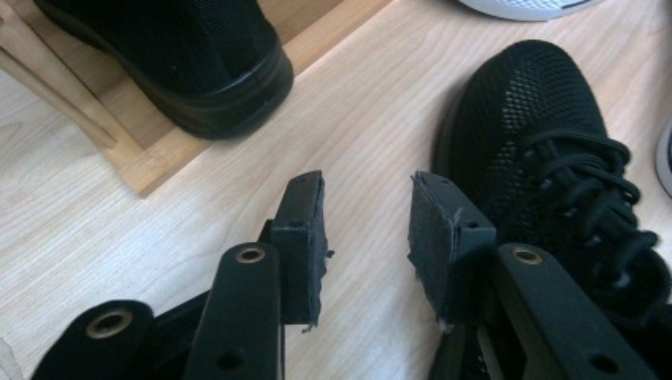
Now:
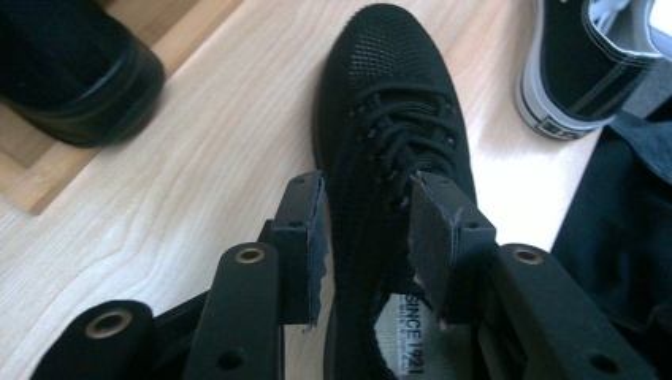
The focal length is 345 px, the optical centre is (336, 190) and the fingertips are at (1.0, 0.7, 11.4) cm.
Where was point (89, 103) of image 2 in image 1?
[229, 96]
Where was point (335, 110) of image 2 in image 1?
[480, 147]
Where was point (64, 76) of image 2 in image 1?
[218, 65]
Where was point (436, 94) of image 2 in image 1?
[614, 150]
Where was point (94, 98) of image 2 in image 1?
[234, 91]
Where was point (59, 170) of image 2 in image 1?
[173, 156]
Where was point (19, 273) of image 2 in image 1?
[118, 254]
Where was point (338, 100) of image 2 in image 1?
[484, 137]
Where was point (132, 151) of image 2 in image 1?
[244, 149]
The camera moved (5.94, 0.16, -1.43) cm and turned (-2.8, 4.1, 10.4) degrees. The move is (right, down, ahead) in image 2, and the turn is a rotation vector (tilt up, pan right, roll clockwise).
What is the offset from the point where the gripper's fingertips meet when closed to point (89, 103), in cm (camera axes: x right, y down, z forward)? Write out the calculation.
Same point in image 1: (229, 96)
Lens distortion: small
Corrected for the turn = (229, 96) rotated by (2.8, -4.1, -10.4) degrees = (182, 99)
Parallax in x = 182 − 89 = 93 px
Pixels from centre = 182 − 336 = -154 px
Depth = (focal length × move right − pixels from centre × move ahead) / parallax = (345 × 5.94 − (-154) × (-1.43)) / 93 = (2049.3 − 220.22) / 93 = 1829.08 / 93 = 19.7 cm
Right of the camera = (x − centre x) × depth / focal length = (89 − 336) × 19.7 / 345 = -14.1 cm
Down from the camera = (y − centre y) × depth / focal length = (103 − 190) × 19.7 / 345 = -5.0 cm
From the fingertips = (right, down, depth) − fingertips = (-14.1, -5.0, 19.7) − (1.0, 0.7, 11.4) = (-15.1, -5.7, 8.3) cm
Between the fingers? no
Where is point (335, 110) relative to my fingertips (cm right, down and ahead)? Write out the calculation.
Same point in image 1: (480, 147)
Lens distortion: small
Corrected for the turn = (480, 147) rotated by (2.8, -4.1, -10.4) degrees = (442, 108)
Parallax in x = 442 − 335 = 107 px
Pixels from centre = 442 − 336 = 106 px
Depth = (focal length × move right − pixels from centre × move ahead) / parallax = (345 × 5.94 − 106 × (-1.43)) / 107 = (2049.3 − (-151.58)) / 107 = 2200.88 / 107 = 20.6 cm
Right of the camera = (x − centre x) × depth / focal length = (335 − 336) × 20.6 / 345 = -0.1 cm
Down from the camera = (y − centre y) × depth / focal length = (110 − 190) × 20.6 / 345 = -4.8 cm
From the fingertips = (right, down, depth) − fingertips = (-0.1, -4.8, 20.6) − (1.0, 0.7, 11.4) = (-1.1, -5.5, 9.2) cm
Between the fingers? no
